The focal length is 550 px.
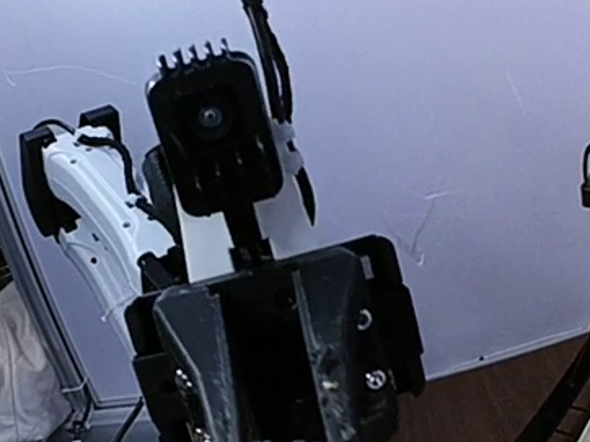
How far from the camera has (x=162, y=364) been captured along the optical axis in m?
0.193

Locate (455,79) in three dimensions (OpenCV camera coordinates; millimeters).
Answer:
(189, -163, 614)

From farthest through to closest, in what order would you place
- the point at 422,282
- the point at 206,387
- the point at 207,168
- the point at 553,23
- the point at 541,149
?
the point at 422,282 > the point at 541,149 > the point at 553,23 > the point at 207,168 > the point at 206,387

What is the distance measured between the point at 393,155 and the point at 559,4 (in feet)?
0.916

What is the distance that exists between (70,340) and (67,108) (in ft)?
1.072

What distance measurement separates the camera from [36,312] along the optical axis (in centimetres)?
70.0

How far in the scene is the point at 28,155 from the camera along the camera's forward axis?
432 millimetres

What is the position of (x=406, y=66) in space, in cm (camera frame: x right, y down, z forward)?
(12.9, -17.6, 61.1)

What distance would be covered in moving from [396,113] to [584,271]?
34.0cm

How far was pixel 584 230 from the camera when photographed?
2.181ft

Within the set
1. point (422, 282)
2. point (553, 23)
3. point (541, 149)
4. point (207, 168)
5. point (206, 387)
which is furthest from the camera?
point (422, 282)

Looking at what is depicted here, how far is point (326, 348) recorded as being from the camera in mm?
133

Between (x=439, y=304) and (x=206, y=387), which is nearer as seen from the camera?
(x=206, y=387)

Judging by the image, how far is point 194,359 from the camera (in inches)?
5.52

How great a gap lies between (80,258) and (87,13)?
0.302m

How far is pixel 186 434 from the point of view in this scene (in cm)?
19.2

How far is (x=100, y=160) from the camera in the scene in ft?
1.384

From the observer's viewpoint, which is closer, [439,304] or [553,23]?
[553,23]

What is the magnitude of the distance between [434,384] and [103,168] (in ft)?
1.514

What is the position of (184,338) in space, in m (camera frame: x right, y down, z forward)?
(-0.030, 0.033, 0.149)

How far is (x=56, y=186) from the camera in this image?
44.0cm

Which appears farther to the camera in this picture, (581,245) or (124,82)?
(581,245)

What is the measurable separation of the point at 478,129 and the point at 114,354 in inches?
22.27
